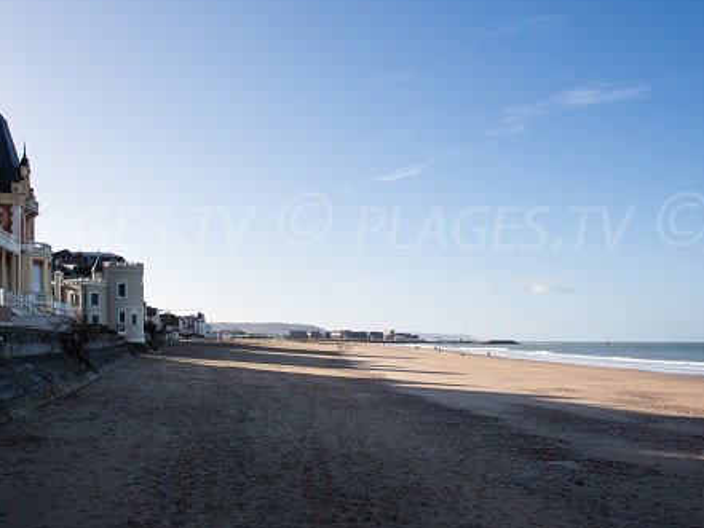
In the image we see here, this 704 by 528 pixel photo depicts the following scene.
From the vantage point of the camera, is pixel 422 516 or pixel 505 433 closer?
pixel 422 516

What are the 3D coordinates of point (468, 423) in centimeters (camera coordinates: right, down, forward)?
(367, 503, 2231)

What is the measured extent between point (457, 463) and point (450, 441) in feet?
9.88

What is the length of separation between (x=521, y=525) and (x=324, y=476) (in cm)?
424

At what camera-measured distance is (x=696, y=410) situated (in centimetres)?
2765

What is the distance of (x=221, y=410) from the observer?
2287 cm

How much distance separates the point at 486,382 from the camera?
4393cm

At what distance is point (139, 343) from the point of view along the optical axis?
61.1 metres

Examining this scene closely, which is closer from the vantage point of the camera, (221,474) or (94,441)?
(221,474)

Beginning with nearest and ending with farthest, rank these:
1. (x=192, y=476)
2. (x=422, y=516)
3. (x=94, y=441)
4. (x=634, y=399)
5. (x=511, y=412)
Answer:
(x=422, y=516) → (x=192, y=476) → (x=94, y=441) → (x=511, y=412) → (x=634, y=399)

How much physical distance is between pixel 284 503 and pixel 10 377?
11.3m

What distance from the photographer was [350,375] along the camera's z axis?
4589 cm

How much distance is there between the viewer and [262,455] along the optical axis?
51.2 ft

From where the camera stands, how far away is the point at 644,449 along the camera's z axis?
18.1m

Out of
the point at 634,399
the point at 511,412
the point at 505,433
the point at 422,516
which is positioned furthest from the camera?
the point at 634,399

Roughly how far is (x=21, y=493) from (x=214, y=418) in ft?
31.1

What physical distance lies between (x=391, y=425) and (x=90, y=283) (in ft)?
164

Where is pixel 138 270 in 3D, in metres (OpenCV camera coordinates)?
(-20.01, 0.60, 66.05)

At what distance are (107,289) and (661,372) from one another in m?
49.4

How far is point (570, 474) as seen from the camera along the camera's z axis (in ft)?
48.4

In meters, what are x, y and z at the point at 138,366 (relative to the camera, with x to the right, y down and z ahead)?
(-12.59, 6.01, 41.61)

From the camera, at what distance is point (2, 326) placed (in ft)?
64.4

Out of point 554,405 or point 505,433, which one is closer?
point 505,433
